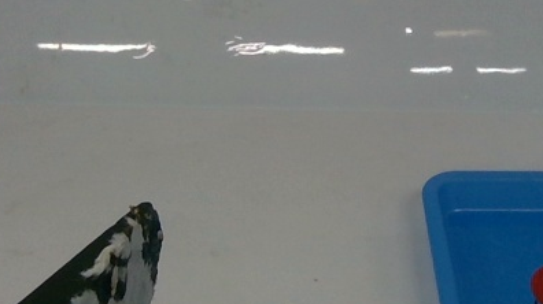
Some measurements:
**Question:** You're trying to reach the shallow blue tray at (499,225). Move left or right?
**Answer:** Going by the photo, right.

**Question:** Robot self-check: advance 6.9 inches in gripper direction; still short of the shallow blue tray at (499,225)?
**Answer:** yes

